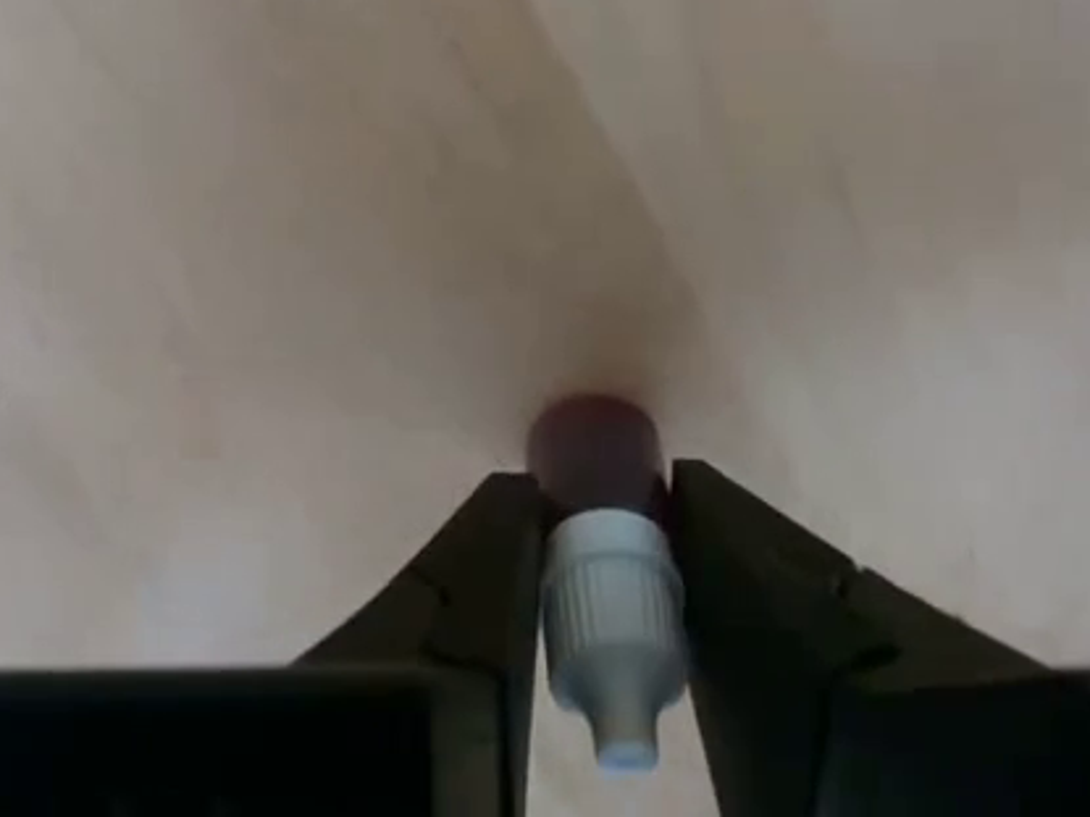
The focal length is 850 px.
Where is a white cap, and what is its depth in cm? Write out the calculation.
Pixel: (610, 571)
Edges: (609, 510), (619, 767)
Span in pixels = √((619 - 609)² + (767 - 510)²) = 257 px
Physical span ≈ 2.4 cm
Depth = focal length × physical span / span in pixels = 850 × 2.4 / 257 = 7.9 cm
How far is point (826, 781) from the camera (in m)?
0.060
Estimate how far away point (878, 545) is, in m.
0.119
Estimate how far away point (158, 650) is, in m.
0.143
